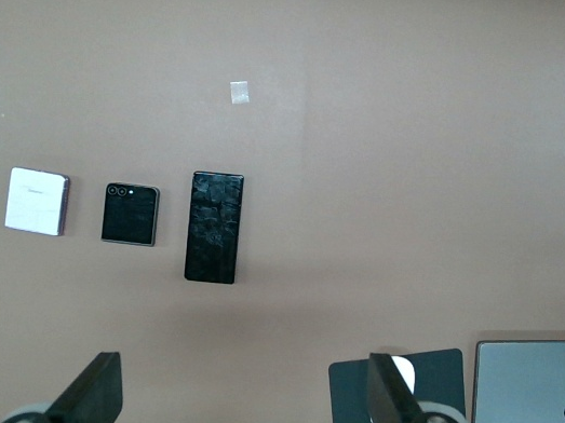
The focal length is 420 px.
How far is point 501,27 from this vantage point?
602 mm

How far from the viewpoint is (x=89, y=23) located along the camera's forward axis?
0.561m

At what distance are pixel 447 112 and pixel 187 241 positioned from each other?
1.376ft

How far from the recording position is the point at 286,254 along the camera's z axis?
2.021 feet

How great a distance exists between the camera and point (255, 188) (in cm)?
60.3

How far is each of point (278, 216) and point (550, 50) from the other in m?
0.465

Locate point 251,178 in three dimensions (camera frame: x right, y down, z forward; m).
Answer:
(-0.045, -0.047, 0.601)

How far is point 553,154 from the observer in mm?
628

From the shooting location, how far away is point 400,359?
63.8 cm

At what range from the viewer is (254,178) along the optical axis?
1.973 feet

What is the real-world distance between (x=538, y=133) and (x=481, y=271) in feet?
0.727

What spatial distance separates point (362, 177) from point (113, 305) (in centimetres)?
40.8

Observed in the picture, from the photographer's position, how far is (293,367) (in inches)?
24.95

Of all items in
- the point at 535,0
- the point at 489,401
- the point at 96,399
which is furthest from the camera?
the point at 489,401

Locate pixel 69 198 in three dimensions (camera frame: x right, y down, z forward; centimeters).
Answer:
(-30.3, -1.9, 58.6)

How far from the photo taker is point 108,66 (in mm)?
569

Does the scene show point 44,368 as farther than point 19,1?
Yes

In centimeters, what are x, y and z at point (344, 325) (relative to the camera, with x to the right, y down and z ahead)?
(9.2, 17.1, 63.3)

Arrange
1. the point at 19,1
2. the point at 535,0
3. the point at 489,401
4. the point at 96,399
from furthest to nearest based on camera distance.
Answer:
the point at 489,401 > the point at 535,0 > the point at 19,1 > the point at 96,399

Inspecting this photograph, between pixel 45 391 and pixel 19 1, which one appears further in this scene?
pixel 45 391

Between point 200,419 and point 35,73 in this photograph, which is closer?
point 35,73

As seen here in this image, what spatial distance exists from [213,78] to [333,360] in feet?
1.482

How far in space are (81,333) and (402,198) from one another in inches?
20.13
